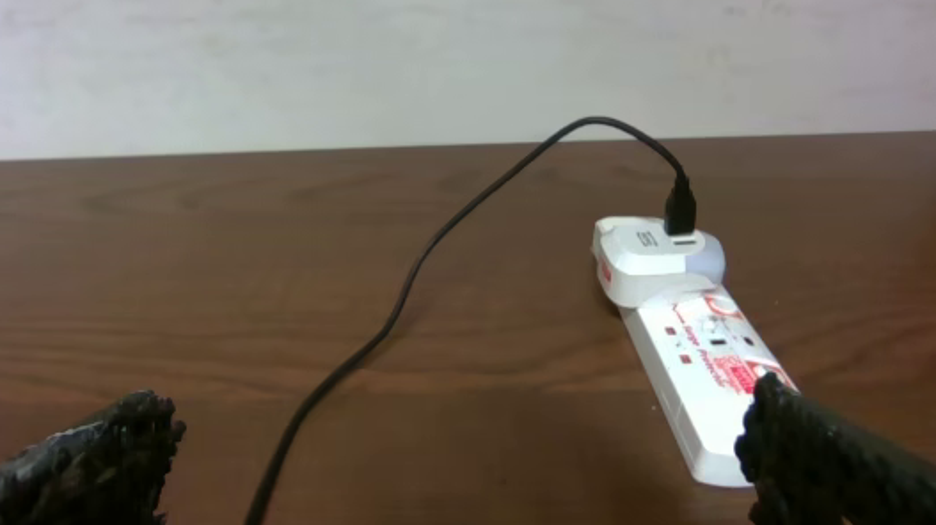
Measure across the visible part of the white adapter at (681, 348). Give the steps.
Actual size ~ 6.5 cm
Endpoints: (644, 366), (745, 318)
Size in the image = sqrt((745 - 644)**2 + (366 - 318)**2) = 112 px
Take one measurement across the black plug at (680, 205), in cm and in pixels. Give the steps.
Actual size ~ 3.5 cm
Endpoints: (680, 176), (680, 235)
Size in the image = 235 - 176 = 59 px
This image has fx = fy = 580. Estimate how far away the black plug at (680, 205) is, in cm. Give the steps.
Depth = focal length * actual size / size in the image = 580 * 3.5 / 59 = 34.4 cm
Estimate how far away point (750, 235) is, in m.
0.446
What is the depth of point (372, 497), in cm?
26.9
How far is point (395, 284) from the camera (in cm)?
41.2
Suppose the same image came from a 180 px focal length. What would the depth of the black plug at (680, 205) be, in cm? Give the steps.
Depth = focal length * actual size / size in the image = 180 * 3.5 / 59 = 10.7 cm
